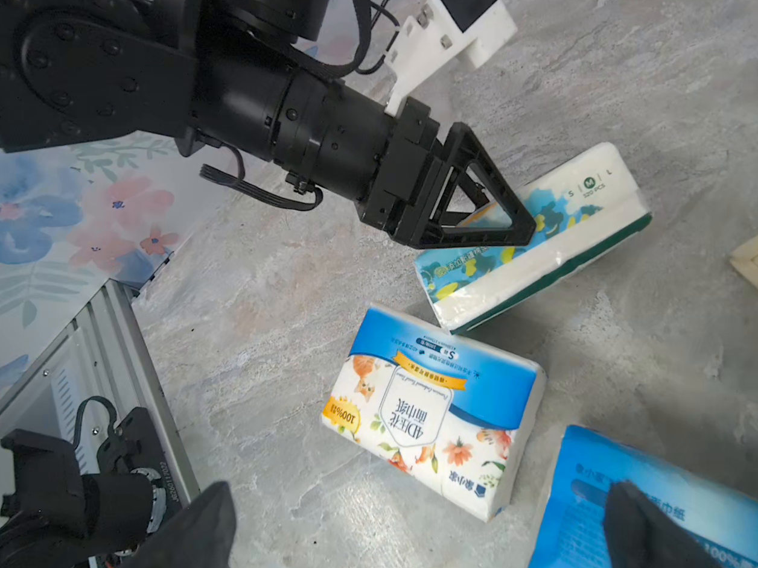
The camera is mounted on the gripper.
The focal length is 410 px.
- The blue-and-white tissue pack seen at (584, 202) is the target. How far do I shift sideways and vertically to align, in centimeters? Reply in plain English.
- 9.5 centimetres to the right and 1.3 centimetres up to line up with the blue-and-white tissue pack seen at (584, 202).
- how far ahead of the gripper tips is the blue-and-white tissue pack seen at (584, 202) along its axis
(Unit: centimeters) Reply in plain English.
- The blue-and-white tissue pack seen at (584, 202): 18.2 centimetres.
